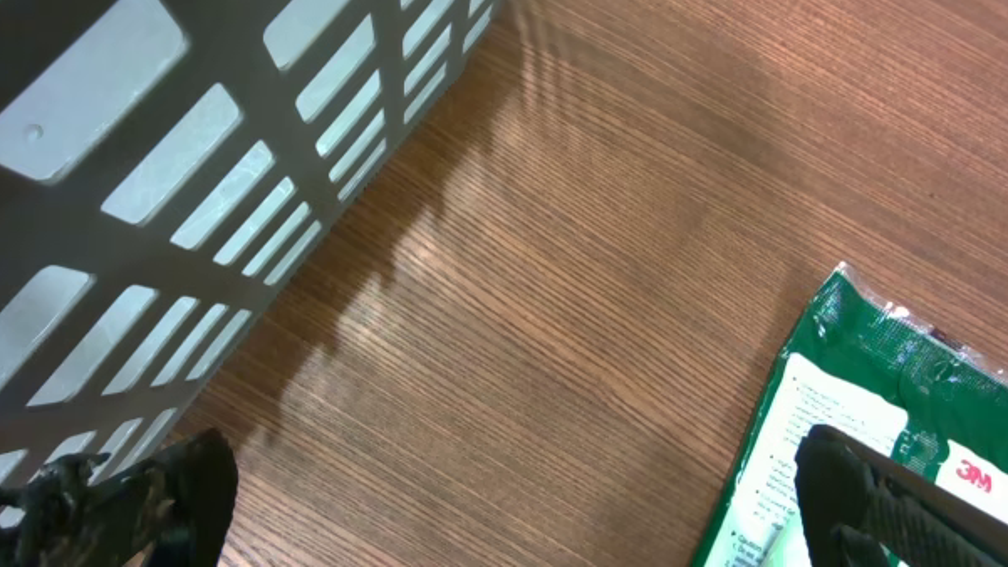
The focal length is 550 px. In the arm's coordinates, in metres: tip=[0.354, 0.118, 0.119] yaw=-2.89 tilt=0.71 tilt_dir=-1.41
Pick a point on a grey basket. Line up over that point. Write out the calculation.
Grey basket: at (192, 78)
Spot straight below the gripper: (491, 427)
Gap right in the image ≈ -0.055 m
Gap up in the image ≈ 0.060 m
Image right, in the arm's axes = (cos(yaw), sin(yaw)) = (cos(-2.89), sin(-2.89)) = (-0.969, -0.249)
Image up, in the arm's axes = (-sin(yaw), cos(yaw)) = (0.249, -0.969)
Move = gap right × image right + gap up × image up = -0.055 × (-0.969, -0.249) + 0.060 × (0.249, -0.969) = (0.068, -0.044) m
Goal = tip + move = (0.354, 0.118) + (0.068, -0.044) = (0.422, 0.074) m
Distance to move = √(0.068² + (-0.044)²) = 0.081 m
Lined up before the move (within 0.02 m)? 0.081 ≥ 0.02, so no
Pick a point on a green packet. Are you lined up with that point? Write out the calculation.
Green packet: at (874, 376)
Spot straight below the gripper: (491, 427)
Gap right in the image ≈ 0.163 m
Gap up in the image ≈ 0.022 m
Image right, in the arm's axes = (cos(yaw), sin(yaw)) = (cos(-2.89), sin(-2.89)) = (-0.969, -0.249)
Image up, in the arm's axes = (-sin(yaw), cos(yaw)) = (0.249, -0.969)
Move = gap right × image right + gap up × image up = 0.163 × (-0.969, -0.249) + 0.022 × (0.249, -0.969) = (-0.152, -0.062) m
Goal = tip + move = (0.354, 0.118) + (-0.152, -0.062) = (0.202, 0.056) m
Distance to move = √((-0.152)² + (-0.062)²) = 0.164 m
Lined up (within 0.02 m)? 0.164 ≥ 0.02, so no
